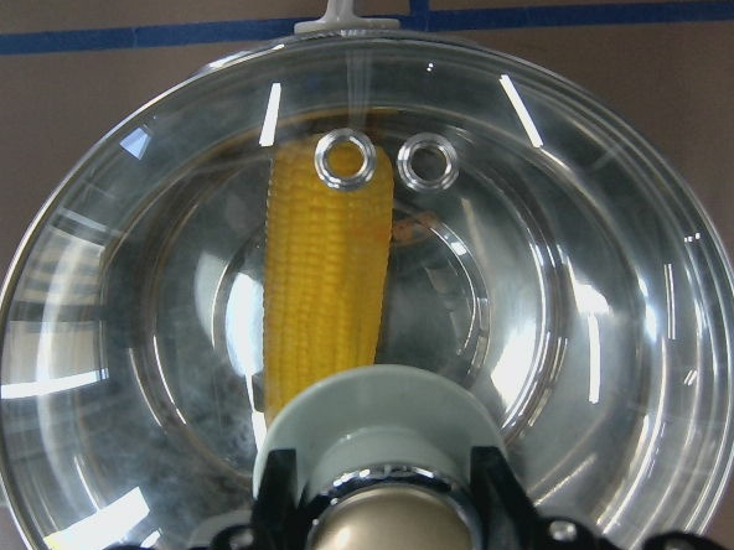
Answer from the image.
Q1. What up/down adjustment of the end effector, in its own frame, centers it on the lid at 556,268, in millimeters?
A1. It's 50 millimeters up in the gripper's frame.

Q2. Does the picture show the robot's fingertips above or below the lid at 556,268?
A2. In the picture, the robot's fingertips are below the lid at 556,268.

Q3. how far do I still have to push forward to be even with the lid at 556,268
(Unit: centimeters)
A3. I'd say 9.3 centimeters.

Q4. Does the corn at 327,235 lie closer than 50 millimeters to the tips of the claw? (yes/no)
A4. No.

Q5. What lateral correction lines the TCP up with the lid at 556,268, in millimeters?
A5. 81 millimeters to the right, more or less.

